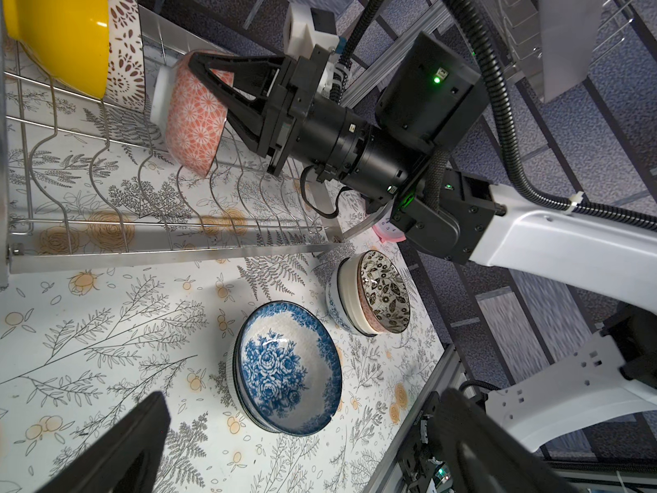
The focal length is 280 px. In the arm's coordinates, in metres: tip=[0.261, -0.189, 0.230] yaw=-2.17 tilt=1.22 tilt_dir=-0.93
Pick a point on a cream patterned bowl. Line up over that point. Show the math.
Cream patterned bowl: pixel (125, 56)
Spot straight below the gripper: (127, 433)
Offset right in the picture ≈ -0.113 m
Offset up in the picture ≈ 0.239 m
Picture right, in the arm's axes = (cos(yaw), sin(yaw)) = (cos(-2.17), sin(-2.17)) = (-0.564, -0.826)
Picture up, in the arm's axes = (-sin(yaw), cos(yaw)) = (0.826, -0.564)
Move = offset right × picture right + offset up × picture up = -0.113 × (-0.564, -0.826) + 0.239 × (0.826, -0.564) = (0.261, -0.041) m
Goal = tip + move = (0.261, -0.189) + (0.261, -0.041) = (0.522, -0.230) m
Distance to move = √(0.261² + (-0.041)²) = 0.264 m
Lined up already (within 0.02 m)? 0.264 ≥ 0.02, so no
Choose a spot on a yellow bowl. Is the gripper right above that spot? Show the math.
Yellow bowl: pixel (63, 43)
Spot straight below the gripper: (127, 433)
Offset right in the picture ≈ -0.148 m
Offset up in the picture ≈ 0.225 m
Picture right, in the arm's axes = (cos(yaw), sin(yaw)) = (cos(-2.17), sin(-2.17)) = (-0.564, -0.826)
Picture up, in the arm's axes = (-sin(yaw), cos(yaw)) = (0.826, -0.564)
Move = offset right × picture right + offset up × picture up = -0.148 × (-0.564, -0.826) + 0.225 × (0.826, -0.564) = (0.269, -0.005) m
Goal = tip + move = (0.261, -0.189) + (0.269, -0.005) = (0.530, -0.194) m
Distance to move = √(0.269² + (-0.005)²) = 0.269 m
Lined up (within 0.02 m)? 0.269 ≥ 0.02, so no
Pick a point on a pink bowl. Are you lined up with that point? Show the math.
Pink bowl: pixel (191, 127)
Spot straight below the gripper: (127, 433)
Offset right in the picture ≈ -0.049 m, ignoring height (the point only appears right of the landing spot because of the viewpoint)
Offset up in the picture ≈ 0.199 m
Picture right, in the arm's axes = (cos(yaw), sin(yaw)) = (cos(-2.17), sin(-2.17)) = (-0.564, -0.826)
Picture up, in the arm's axes = (-sin(yaw), cos(yaw)) = (0.826, -0.564)
Move = offset right × picture right + offset up × picture up = -0.049 × (-0.564, -0.826) + 0.199 × (0.826, -0.564) = (0.192, -0.072) m
Goal = tip + move = (0.261, -0.189) + (0.192, -0.072) = (0.453, -0.261) m
Distance to move = √(0.192² + (-0.072)²) = 0.205 m
Lined up (within 0.02 m)? 0.205 ≥ 0.02, so no
